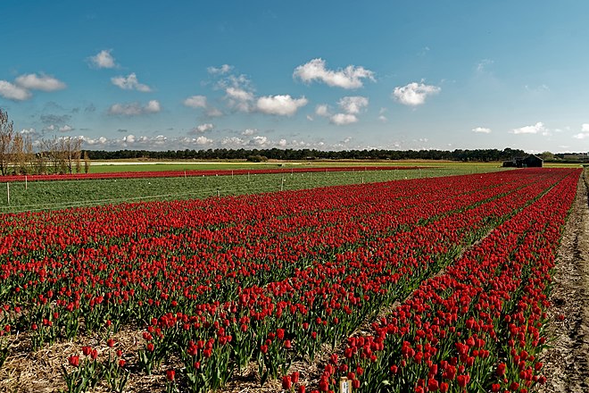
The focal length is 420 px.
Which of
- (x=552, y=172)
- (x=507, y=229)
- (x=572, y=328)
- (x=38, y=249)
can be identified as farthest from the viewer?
(x=552, y=172)

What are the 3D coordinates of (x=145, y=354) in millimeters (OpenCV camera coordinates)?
(-1801, 1903, 5132)

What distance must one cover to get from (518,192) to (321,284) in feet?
84.3

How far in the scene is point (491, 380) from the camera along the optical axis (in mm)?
5047

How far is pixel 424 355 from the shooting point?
4.42 meters

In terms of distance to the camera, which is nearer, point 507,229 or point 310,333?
point 310,333

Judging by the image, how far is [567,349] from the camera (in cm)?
607

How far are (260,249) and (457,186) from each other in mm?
26688

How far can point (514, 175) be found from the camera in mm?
54144

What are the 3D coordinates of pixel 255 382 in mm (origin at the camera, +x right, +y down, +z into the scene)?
(-453, 2186, 4946)

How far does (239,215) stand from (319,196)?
9.29m

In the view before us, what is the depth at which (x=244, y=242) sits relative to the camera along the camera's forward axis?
11.6m

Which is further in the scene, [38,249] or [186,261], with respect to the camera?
[38,249]

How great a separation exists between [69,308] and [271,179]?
43.0m

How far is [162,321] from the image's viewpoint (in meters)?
5.39

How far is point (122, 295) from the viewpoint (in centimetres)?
681

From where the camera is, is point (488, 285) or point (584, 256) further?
point (584, 256)

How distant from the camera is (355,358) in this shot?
15.0ft

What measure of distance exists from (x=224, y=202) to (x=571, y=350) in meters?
17.3

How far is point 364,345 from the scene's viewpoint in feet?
14.5

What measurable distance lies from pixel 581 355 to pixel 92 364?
6.44 metres

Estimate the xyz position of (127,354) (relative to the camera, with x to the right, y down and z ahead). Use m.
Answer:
(-2.22, 2.09, 5.65)

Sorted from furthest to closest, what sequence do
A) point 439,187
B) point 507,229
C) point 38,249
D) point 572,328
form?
1. point 439,187
2. point 507,229
3. point 38,249
4. point 572,328
